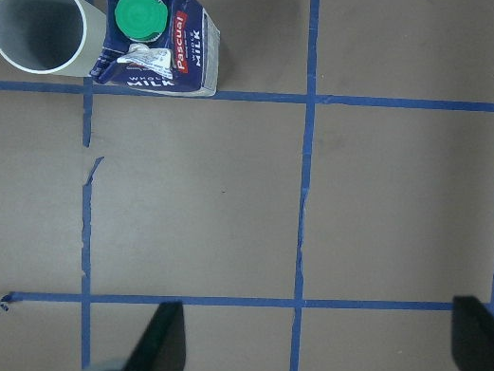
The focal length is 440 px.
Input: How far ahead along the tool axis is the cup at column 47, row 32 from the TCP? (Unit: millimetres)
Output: That'd be 329 millimetres.
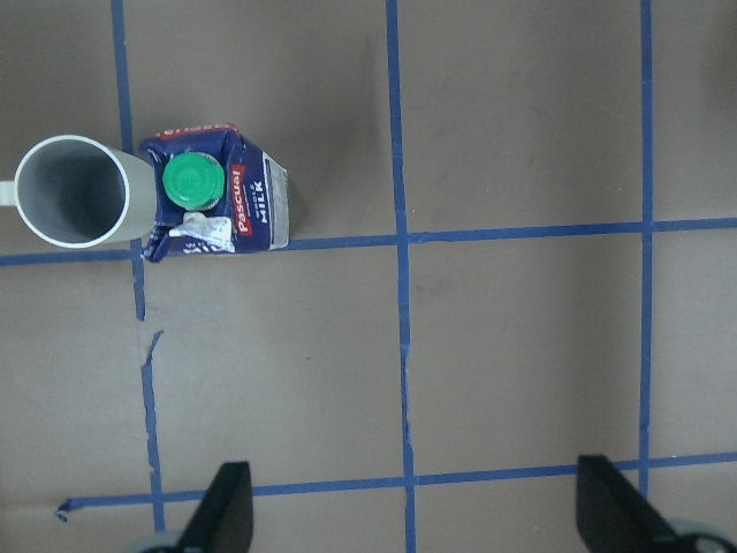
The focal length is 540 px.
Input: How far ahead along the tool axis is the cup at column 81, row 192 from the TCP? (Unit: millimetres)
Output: That'd be 329 millimetres.
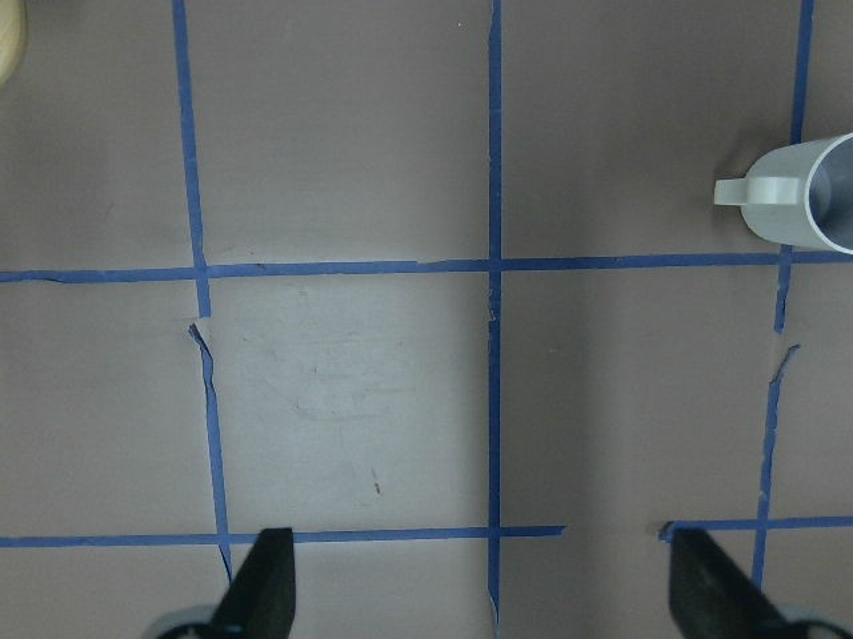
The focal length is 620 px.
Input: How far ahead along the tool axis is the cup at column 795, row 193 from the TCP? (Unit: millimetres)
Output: That'd be 270 millimetres.
